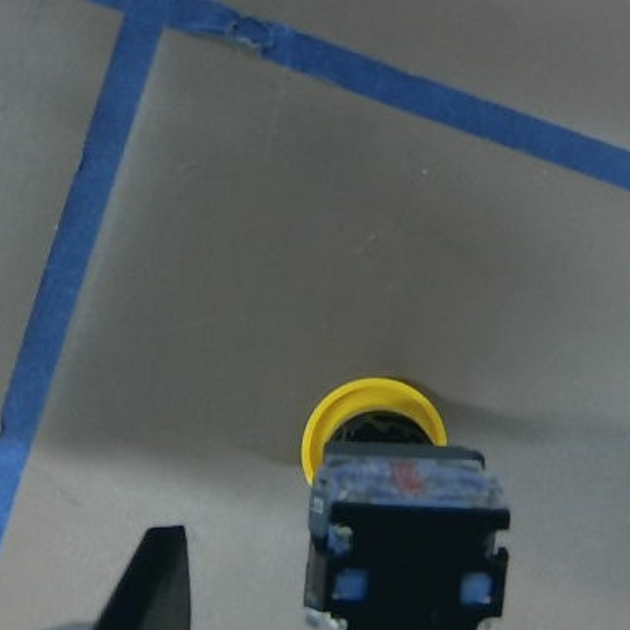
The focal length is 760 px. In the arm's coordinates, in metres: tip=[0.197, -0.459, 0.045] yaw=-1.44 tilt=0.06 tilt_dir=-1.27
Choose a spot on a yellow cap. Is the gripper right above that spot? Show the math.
Yellow cap: pixel (362, 396)
Where the gripper would land: (409, 540)
Gap right in the picture ≈ -0.006 m
Gap up in the picture ≈ 0.020 m
Picture right, in the arm's axes = (cos(yaw), sin(yaw)) = (cos(-1.44), sin(-1.44)) = (0.130, -0.991)
Picture up, in the arm's axes = (-sin(yaw), cos(yaw)) = (0.991, 0.130)
Move = gap right × picture right + gap up × picture up = -0.006 × (0.130, -0.991) + 0.020 × (0.991, 0.130) = (0.019, 0.009) m
Goal = tip + move = (0.197, -0.459) + (0.019, 0.009) = (0.216, -0.450) m
Distance to move = √(0.019² + 0.009²) = 0.021 m
Lined up (within 0.02 m)? 0.021 ≥ 0.02, so no
